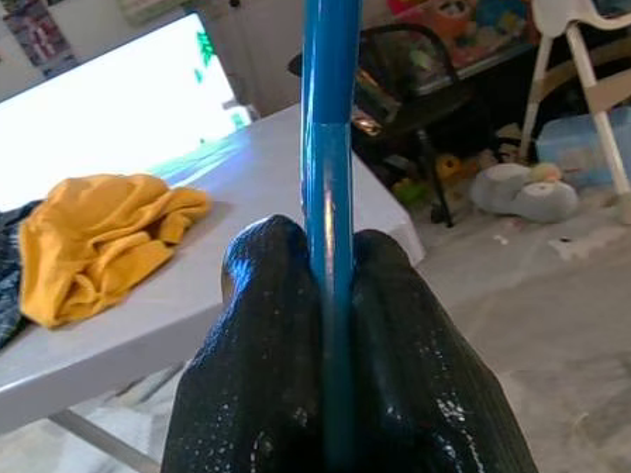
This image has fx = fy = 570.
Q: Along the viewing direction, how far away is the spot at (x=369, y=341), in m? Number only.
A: 0.072
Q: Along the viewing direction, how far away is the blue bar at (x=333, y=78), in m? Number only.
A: 0.091
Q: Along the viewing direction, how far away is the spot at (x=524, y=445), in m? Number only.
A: 0.066
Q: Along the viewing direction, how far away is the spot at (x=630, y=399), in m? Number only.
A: 1.169
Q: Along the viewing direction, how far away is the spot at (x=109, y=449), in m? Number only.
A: 0.778
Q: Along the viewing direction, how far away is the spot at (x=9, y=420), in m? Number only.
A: 0.506
